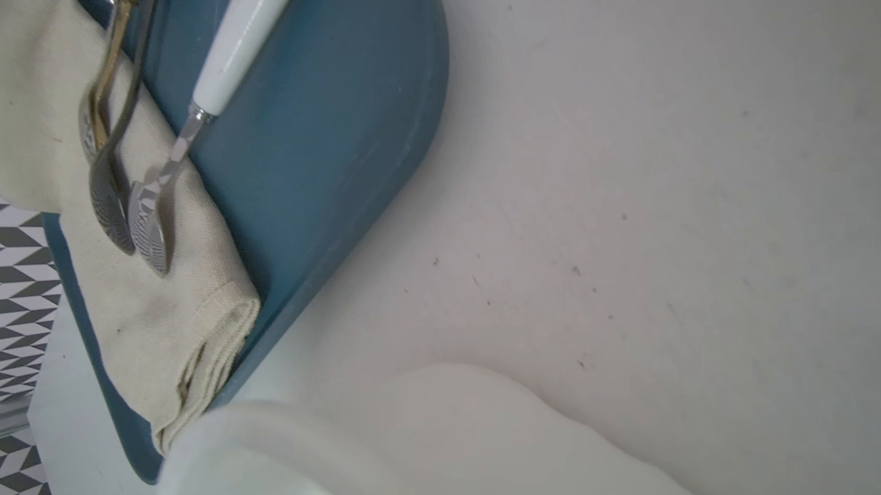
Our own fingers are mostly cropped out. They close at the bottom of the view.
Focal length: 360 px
Operator: how far to the beige cloth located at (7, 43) from gripper tips in each direction
Robot: Left: 21.6 cm, then up: 10.7 cm, then forward: 14.6 cm
